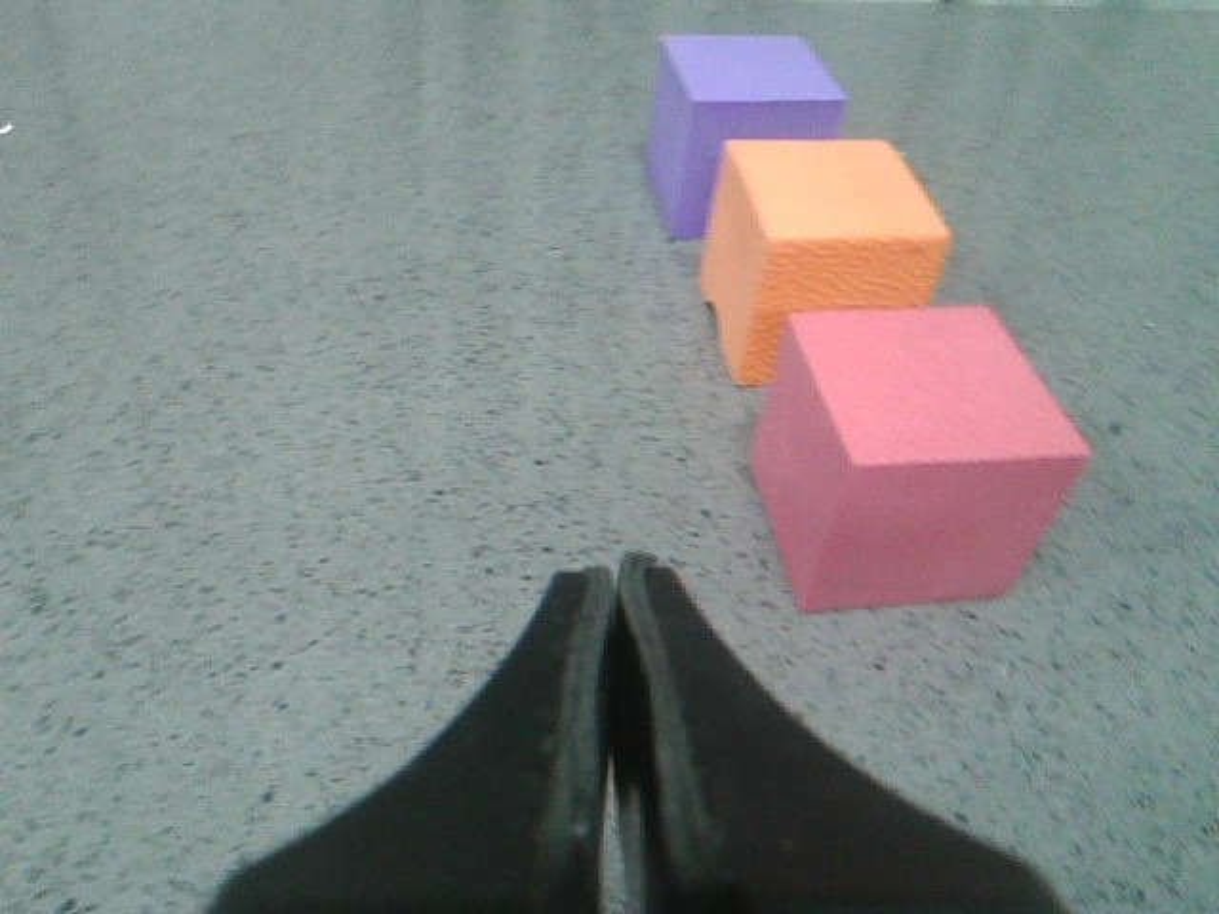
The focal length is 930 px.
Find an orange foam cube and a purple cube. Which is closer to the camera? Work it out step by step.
Orange foam cube: at (823, 223), depth: about 28.6 cm
Purple cube: at (726, 86), depth: about 35.4 cm
Depths: 28.6 < 35.4
Answer: orange foam cube
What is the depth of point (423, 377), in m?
0.310
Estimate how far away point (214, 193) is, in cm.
38.4
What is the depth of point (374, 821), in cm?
6.5
